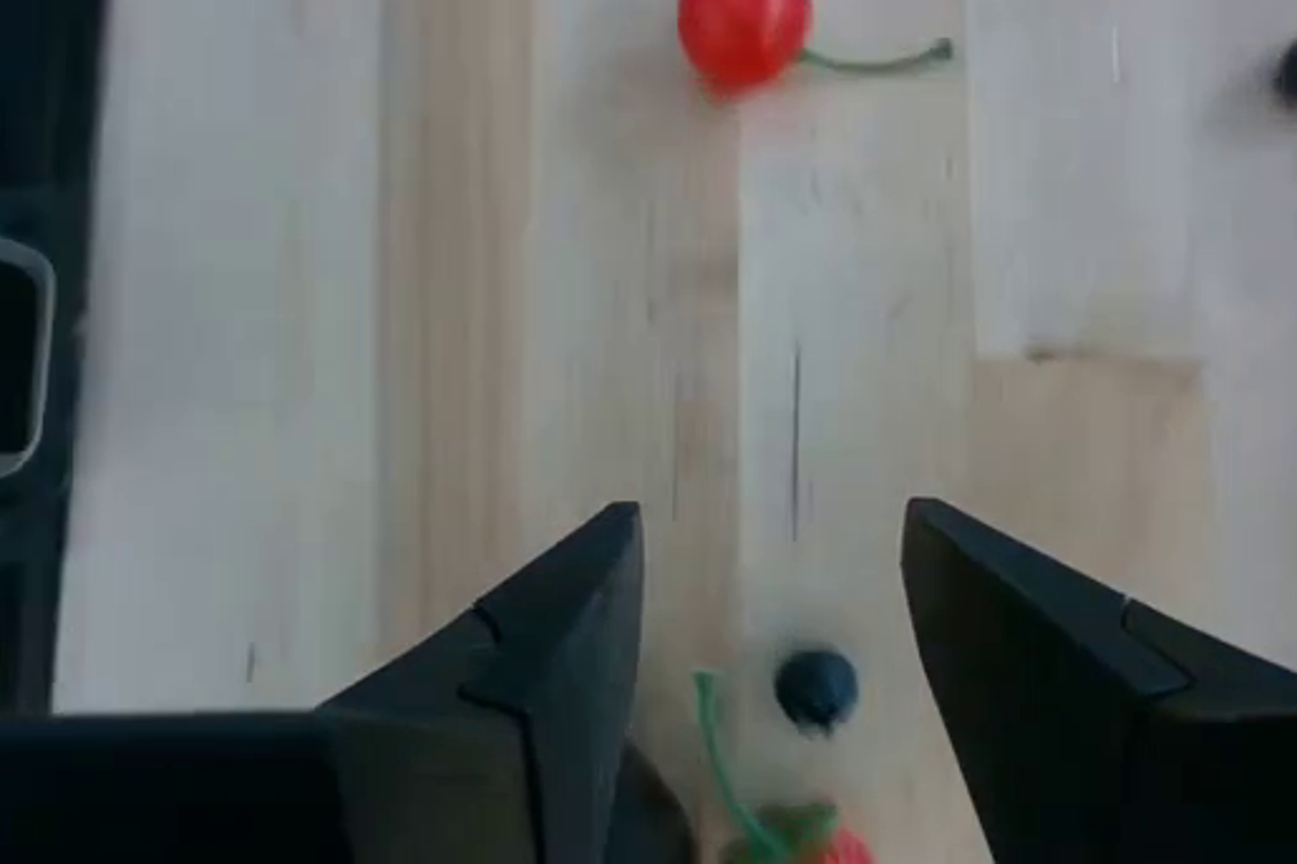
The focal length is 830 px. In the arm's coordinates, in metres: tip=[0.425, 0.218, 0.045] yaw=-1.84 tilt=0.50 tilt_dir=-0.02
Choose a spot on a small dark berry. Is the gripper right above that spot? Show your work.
Small dark berry: at (817, 688)
Where the gripper would land: (803, 537)
Offset right in the image ≈ 0.002 m
Offset up in the image ≈ -0.027 m
Image right, in the arm's axes = (cos(yaw), sin(yaw)) = (cos(-1.84), sin(-1.84)) = (-0.266, -0.964)
Image up, in the arm's axes = (-sin(yaw), cos(yaw)) = (0.964, -0.266)
Move = offset right × image right + offset up × image up = 0.002 × (-0.266, -0.964) + (-0.027) × (0.964, -0.266) = (-0.027, 0.005) m
New position = tip + move = (0.425, 0.218) + (-0.027, 0.005) = (0.398, 0.223) m
Distance to move = √((-0.027)² + 0.005²) = 0.027 m
Lined up (within 0.02 m)? 0.027 ≥ 0.02, so no
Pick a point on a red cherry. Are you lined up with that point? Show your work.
Red cherry: at (744, 16)
Where the gripper would land: (803, 537)
Offset right in the image ≈ -0.010 m
Offset up in the image ≈ 0.095 m
Image right, in the arm's axes = (cos(yaw), sin(yaw)) = (cos(-1.84), sin(-1.84)) = (-0.266, -0.964)
Image up, in the arm's axes = (-sin(yaw), cos(yaw)) = (0.964, -0.266)
Move = offset right × image right + offset up × image up = -0.010 × (-0.266, -0.964) + 0.095 × (0.964, -0.266) = (0.094, -0.016) m
New position = tip + move = (0.425, 0.218) + (0.094, -0.016) = (0.519, 0.202) m
Distance to move = √(0.094² + (-0.016)²) = 0.095 m
Lined up (within 0.02 m)? 0.095 ≥ 0.02, so no
